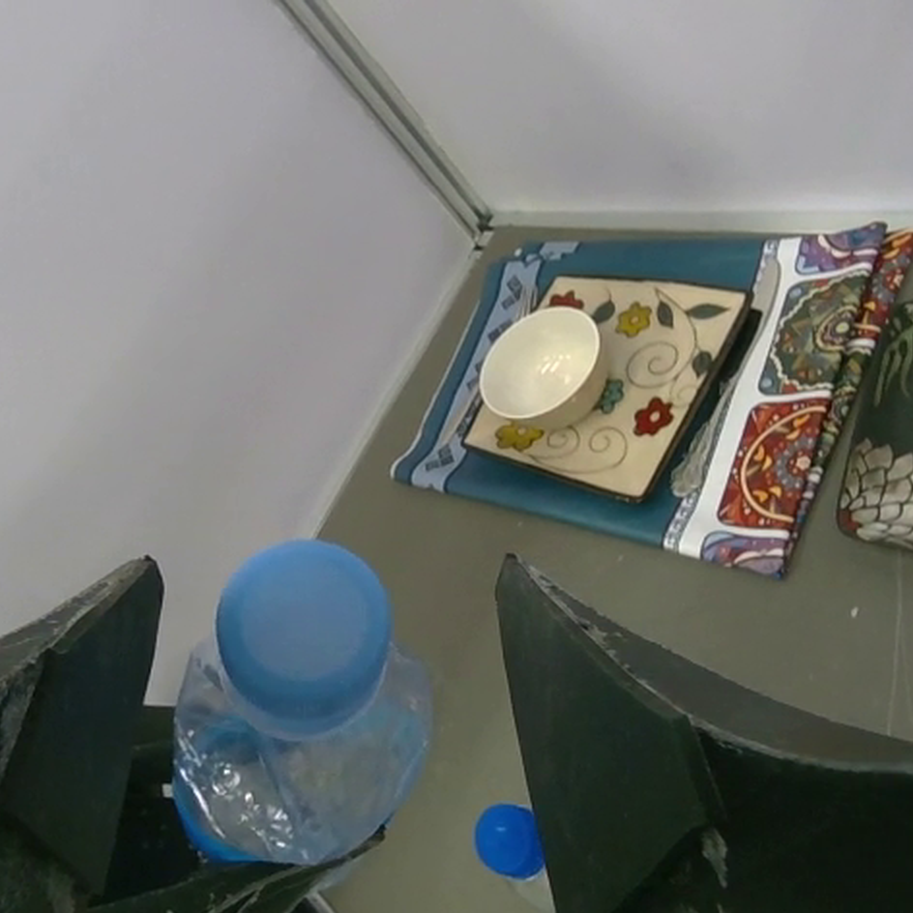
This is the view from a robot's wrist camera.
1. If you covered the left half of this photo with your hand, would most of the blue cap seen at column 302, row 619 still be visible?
no
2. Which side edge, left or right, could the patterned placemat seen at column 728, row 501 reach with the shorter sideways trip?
right
